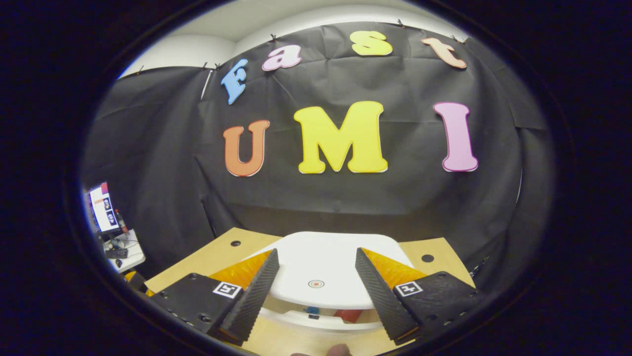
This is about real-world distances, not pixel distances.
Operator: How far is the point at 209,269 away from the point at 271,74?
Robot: About 108.3cm.
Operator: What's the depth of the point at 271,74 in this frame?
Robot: About 60.1cm.
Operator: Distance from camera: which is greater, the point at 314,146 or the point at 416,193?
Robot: The point at 314,146.
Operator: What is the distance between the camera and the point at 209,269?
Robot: About 44.6cm.
